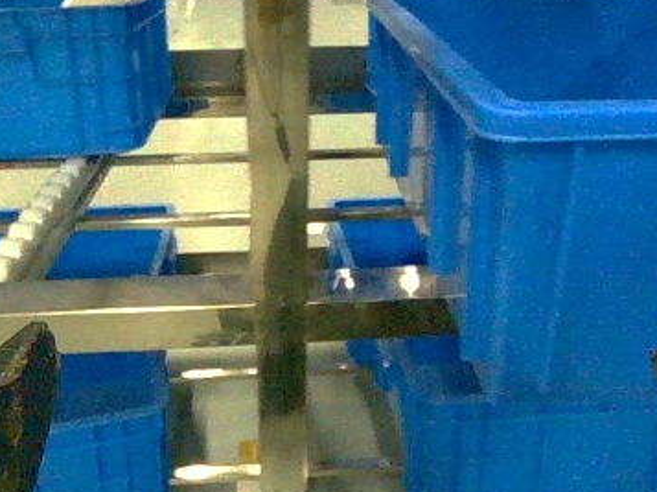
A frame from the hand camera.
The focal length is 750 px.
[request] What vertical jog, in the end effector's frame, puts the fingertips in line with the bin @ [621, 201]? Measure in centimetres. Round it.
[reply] Down: 12 centimetres.
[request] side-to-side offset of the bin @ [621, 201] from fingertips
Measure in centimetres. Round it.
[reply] Right: 14 centimetres.
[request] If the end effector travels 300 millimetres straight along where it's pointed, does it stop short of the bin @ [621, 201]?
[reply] No.
